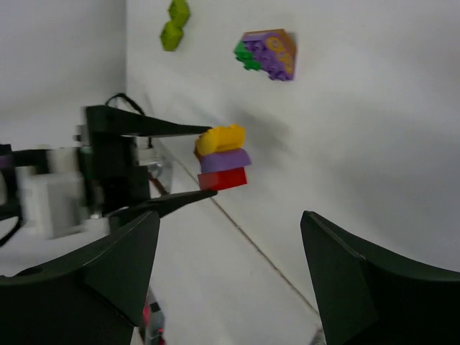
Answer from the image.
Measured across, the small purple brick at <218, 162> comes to 1.8 cm.
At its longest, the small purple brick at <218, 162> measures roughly 5.0 cm.
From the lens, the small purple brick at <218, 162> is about 27.6 cm away.
